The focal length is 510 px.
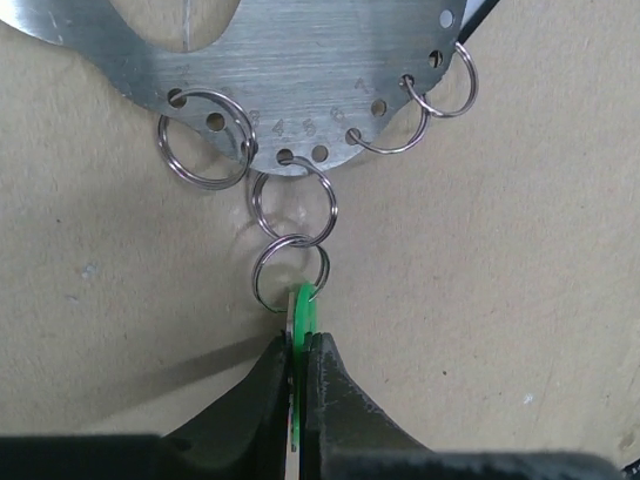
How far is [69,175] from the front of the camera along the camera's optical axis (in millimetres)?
115

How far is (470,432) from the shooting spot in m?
0.212

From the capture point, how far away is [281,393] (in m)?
0.102

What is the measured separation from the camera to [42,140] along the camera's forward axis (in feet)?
0.363

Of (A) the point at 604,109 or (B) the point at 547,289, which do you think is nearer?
(A) the point at 604,109

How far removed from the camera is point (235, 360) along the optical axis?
0.150 m

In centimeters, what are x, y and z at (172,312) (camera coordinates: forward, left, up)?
(13.6, 4.0, -2.0)

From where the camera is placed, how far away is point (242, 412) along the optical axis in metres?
0.086

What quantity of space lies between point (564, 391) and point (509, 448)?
38 mm

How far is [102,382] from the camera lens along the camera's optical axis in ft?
0.442

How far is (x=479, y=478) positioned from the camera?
0.103 feet

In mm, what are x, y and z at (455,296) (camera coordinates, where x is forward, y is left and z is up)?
(179, -48, -20)

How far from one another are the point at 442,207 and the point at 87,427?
123mm

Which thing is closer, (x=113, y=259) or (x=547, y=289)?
(x=113, y=259)

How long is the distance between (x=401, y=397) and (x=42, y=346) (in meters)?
0.120

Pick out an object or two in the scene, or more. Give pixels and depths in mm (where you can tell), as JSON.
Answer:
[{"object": "green key", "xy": [301, 311], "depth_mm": 139}, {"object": "small split ring", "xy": [290, 271]}, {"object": "keyring", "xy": [296, 203]}]

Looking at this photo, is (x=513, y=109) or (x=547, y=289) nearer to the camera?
(x=513, y=109)

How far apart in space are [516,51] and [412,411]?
0.131m
